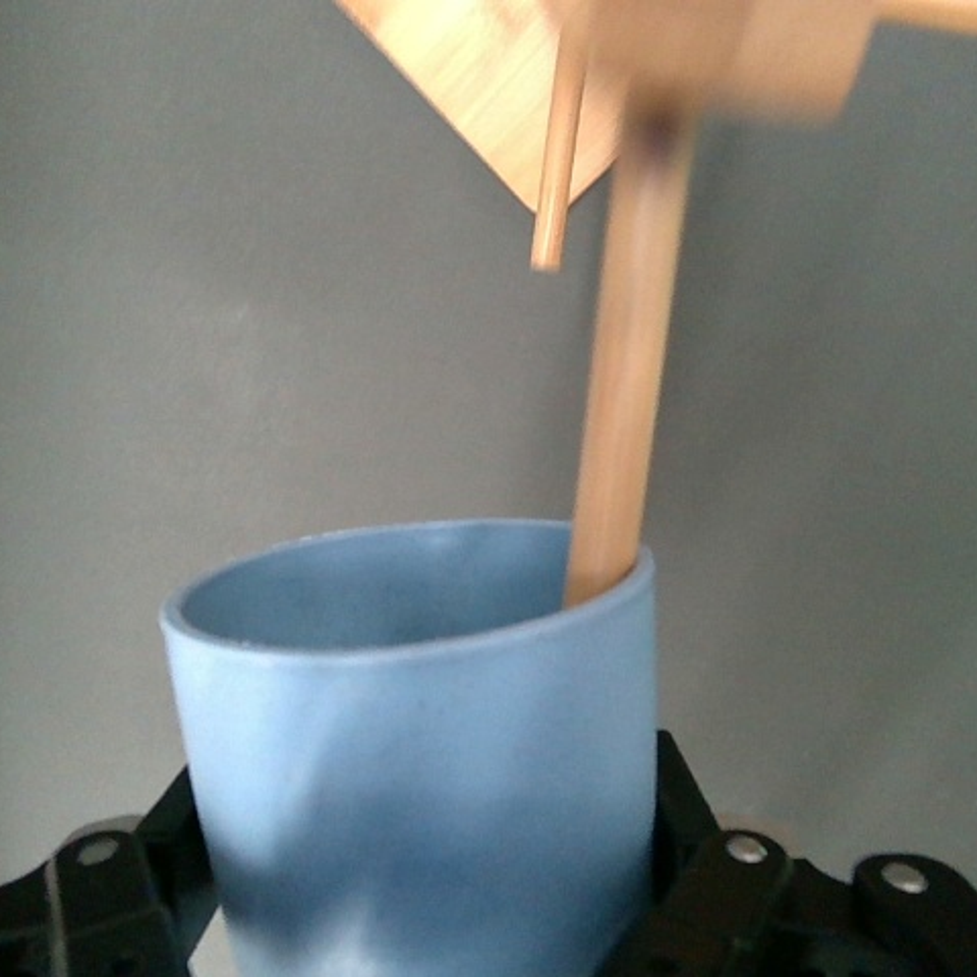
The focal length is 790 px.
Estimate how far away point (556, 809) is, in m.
0.101
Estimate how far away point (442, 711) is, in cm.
9.3
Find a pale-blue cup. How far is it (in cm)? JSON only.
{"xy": [422, 741], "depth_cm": 9.4}
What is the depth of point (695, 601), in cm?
55.8
